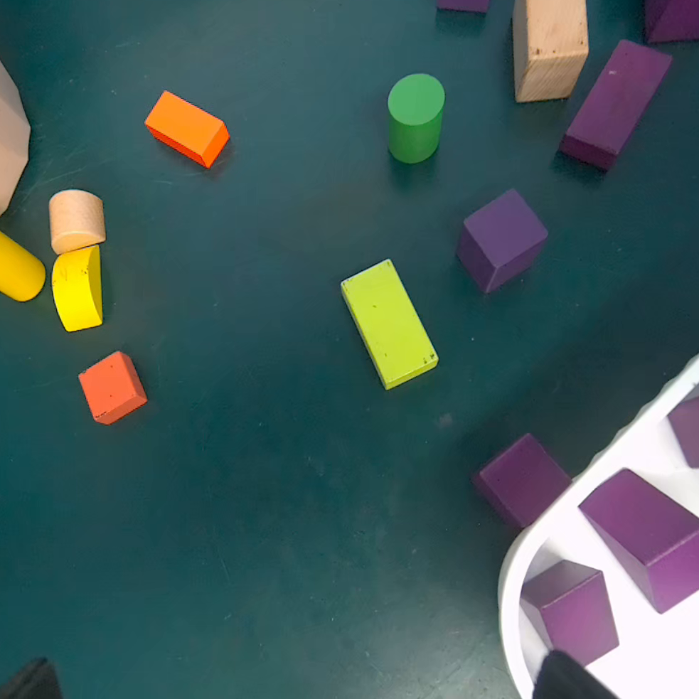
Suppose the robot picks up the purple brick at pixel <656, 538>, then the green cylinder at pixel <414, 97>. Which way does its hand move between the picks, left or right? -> Left.
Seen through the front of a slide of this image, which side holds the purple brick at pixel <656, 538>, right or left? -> Right.
